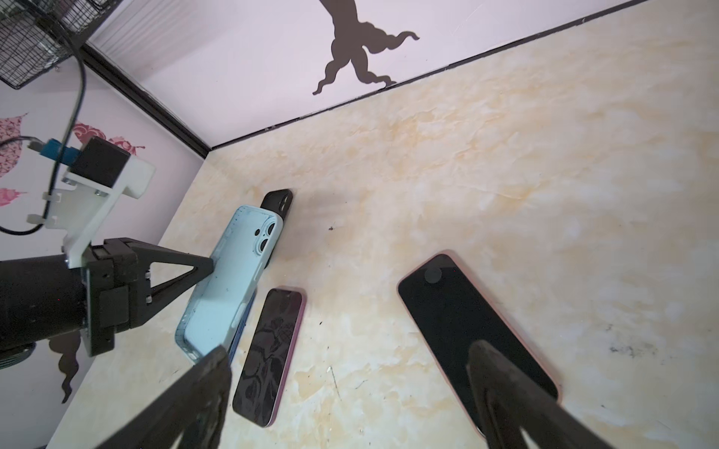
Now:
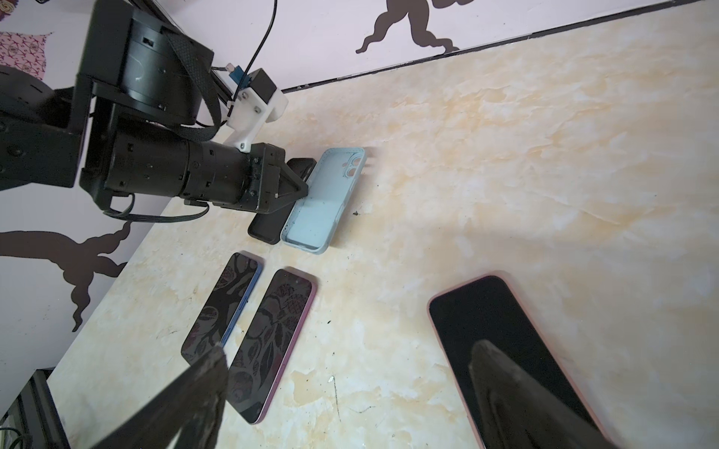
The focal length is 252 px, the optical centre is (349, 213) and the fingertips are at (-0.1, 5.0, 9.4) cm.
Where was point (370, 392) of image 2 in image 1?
[362, 369]
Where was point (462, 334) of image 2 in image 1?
[425, 304]
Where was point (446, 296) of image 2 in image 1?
[409, 278]
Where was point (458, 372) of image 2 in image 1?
[425, 333]
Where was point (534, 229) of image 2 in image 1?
[466, 213]
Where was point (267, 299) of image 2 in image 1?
[264, 318]
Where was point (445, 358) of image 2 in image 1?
[415, 325]
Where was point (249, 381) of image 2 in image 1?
[257, 392]
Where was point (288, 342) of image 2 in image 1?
[287, 350]
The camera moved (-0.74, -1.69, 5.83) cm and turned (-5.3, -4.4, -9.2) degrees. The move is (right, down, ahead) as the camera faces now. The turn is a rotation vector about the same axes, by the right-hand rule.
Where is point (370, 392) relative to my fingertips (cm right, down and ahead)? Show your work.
In image 1: (362, 369)
Lens distortion: small
Corrected for the turn = (362, 369) rotated by (5.3, 4.4, 9.2) degrees = (358, 340)
Shift in y = 340 - 392 = -52 px
Pixels from centre = 340 - 213 = 127 px
Depth = (focal length * move down - pixels from centre * move ahead) / shift = (252 * (-1.69) - 127 * 5.83) / (-52) = (-425.88 - 740.41) / (-52) = -1166.29 / (-52) = 22.4 cm
Right of the camera ~ 1.9 cm
Down from the camera ~ 14.9 cm
From the fingertips = (right, down, depth) - fingertips = (1.9, 14.9, 22.4) - (-0.1, 5.0, 9.4) = (2.0, 9.9, 13.0) cm
Would closing now pinch that exact spot? no
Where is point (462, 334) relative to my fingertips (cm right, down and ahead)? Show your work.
In image 1: (425, 304)
Lens distortion: small
Corrected for the turn = (425, 304) rotated by (5.3, 4.4, 9.2) degrees = (430, 293)
Shift in y = 293 - 334 = -41 px
Pixels from centre = 293 - 213 = 80 px
Depth = (focal length * move down - pixels from centre * move ahead) / shift = (252 * (-1.69) - 80 * 5.83) / (-41) = (-425.88 - 466.4) / (-41) = -892.28 / (-41) = 21.8 cm
Right of the camera ~ 9.9 cm
Down from the camera ~ 9.9 cm
From the fingertips = (right, down, depth) - fingertips = (9.9, 9.9, 21.8) - (-0.1, 5.0, 9.4) = (10.0, 4.9, 12.4) cm
Would closing now pinch that exact spot? no
